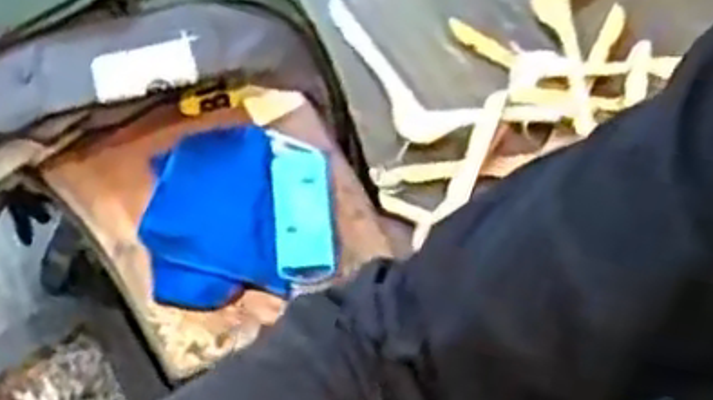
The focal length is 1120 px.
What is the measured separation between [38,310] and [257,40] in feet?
1.809

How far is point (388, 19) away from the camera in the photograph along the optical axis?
5.194ft

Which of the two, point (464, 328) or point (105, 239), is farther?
point (105, 239)

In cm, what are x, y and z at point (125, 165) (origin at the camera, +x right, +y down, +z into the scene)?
(-22.5, -3.4, 107.4)

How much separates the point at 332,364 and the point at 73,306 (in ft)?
3.573

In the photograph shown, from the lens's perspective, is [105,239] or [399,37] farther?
[399,37]

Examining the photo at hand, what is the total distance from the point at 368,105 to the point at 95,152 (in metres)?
0.550

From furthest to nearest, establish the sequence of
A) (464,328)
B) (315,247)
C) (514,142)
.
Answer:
(514,142) > (315,247) > (464,328)

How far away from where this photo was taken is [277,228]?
1028mm

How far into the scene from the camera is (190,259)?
1011 mm

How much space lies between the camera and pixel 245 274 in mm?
1004

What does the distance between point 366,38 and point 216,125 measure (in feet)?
1.715

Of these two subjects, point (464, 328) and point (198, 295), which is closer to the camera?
point (464, 328)

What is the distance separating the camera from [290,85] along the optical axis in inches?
43.07

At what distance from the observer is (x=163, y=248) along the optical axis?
101.8 cm

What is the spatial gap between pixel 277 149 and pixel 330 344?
71.9 cm

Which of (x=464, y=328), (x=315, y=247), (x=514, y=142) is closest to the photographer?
(x=464, y=328)

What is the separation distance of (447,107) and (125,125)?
0.581 metres

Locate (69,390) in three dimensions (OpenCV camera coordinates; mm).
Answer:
(-352, 234, 1340)

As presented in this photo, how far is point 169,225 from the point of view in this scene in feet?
3.345

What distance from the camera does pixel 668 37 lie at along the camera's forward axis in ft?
5.142

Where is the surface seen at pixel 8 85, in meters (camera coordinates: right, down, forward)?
(-0.325, -0.107, 1.015)

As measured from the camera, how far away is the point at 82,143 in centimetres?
104.9
